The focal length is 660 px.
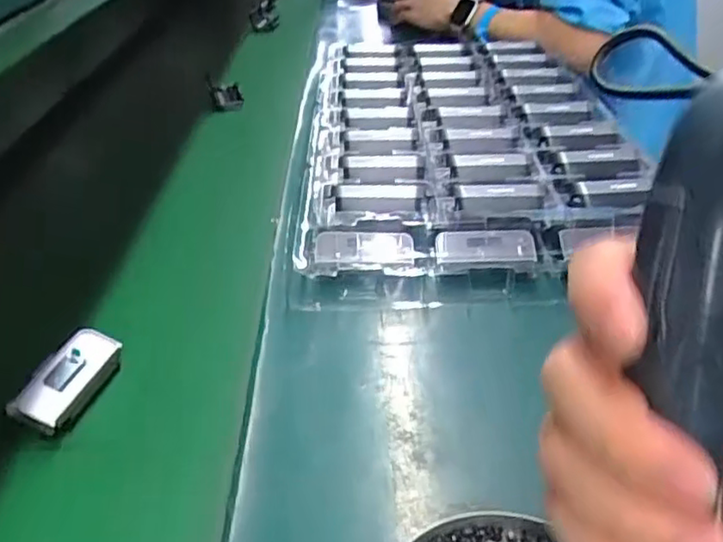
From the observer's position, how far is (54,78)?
3.505ft

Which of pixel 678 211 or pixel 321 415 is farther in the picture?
pixel 321 415

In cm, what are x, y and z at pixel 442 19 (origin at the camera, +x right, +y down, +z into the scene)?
(13.9, -43.1, 113.1)

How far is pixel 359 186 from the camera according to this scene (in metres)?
0.524

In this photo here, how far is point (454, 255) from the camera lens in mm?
494

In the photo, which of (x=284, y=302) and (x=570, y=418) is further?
(x=284, y=302)

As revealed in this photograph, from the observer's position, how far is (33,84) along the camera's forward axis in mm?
1038

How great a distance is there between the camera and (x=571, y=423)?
0.202 m

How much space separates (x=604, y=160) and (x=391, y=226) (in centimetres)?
20.3

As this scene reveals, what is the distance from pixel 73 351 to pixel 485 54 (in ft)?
2.029

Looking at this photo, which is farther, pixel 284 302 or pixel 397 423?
pixel 284 302

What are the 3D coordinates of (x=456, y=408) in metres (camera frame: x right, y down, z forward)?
(0.057, 0.082, 0.394)

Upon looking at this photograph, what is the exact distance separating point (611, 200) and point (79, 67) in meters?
0.932

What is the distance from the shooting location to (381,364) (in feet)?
1.402

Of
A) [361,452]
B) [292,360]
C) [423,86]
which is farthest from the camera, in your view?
[423,86]

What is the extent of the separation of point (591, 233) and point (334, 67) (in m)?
0.449

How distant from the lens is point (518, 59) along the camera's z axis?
802 mm

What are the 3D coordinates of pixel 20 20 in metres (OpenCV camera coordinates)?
(-0.584, -0.430, 1.131)

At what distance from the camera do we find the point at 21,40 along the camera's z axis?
1167mm

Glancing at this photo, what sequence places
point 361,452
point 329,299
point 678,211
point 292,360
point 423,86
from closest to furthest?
point 678,211 → point 361,452 → point 292,360 → point 329,299 → point 423,86

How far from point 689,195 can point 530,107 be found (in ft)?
1.651

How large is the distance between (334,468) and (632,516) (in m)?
0.200

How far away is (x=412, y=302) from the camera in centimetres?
48.2
